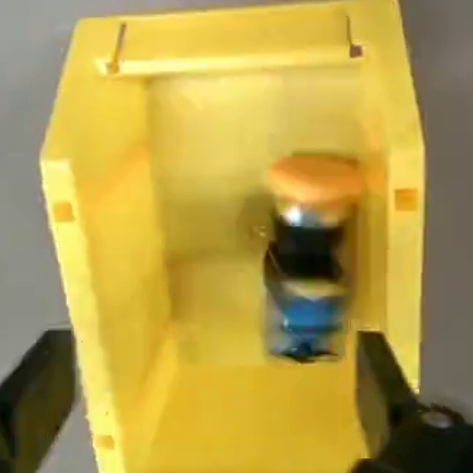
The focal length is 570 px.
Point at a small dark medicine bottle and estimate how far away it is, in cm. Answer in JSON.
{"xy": [318, 189], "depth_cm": 21.5}
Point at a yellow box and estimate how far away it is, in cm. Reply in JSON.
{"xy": [179, 105], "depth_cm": 23.4}
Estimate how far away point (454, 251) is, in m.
0.245
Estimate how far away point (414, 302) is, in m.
0.176
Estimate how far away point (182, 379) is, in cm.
26.2
